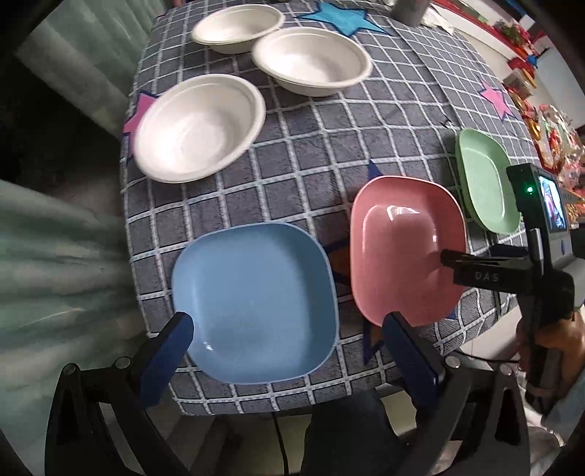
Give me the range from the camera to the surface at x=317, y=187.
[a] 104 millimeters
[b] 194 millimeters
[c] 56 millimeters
[b]
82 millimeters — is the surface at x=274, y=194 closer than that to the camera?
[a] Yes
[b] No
[b]
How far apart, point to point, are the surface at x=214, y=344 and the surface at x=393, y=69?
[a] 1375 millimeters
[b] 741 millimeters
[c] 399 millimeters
[c]
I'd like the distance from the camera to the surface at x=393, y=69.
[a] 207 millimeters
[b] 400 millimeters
[a]
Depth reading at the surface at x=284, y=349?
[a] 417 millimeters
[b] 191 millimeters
[b]
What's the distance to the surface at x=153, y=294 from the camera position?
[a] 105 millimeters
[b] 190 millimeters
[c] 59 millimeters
[b]
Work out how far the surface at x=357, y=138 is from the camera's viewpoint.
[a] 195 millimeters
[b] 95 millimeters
[a]
